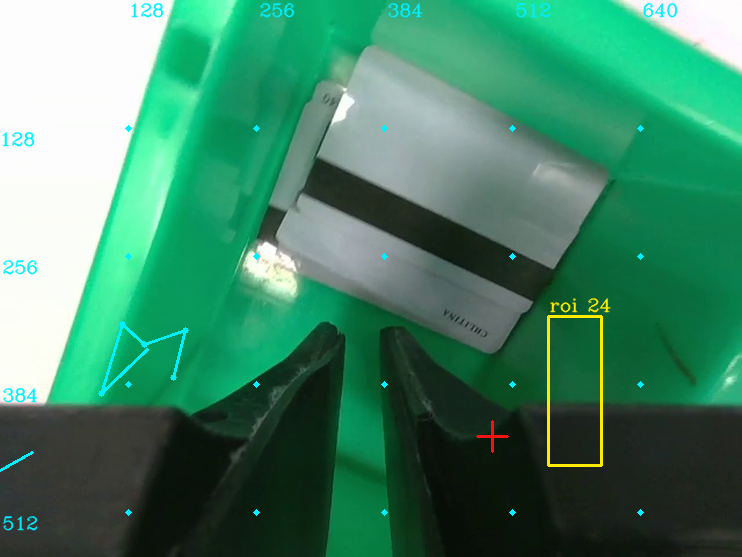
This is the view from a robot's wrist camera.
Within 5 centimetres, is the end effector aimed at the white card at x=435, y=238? yes
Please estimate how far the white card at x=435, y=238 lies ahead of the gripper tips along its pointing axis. 2.4 centimetres
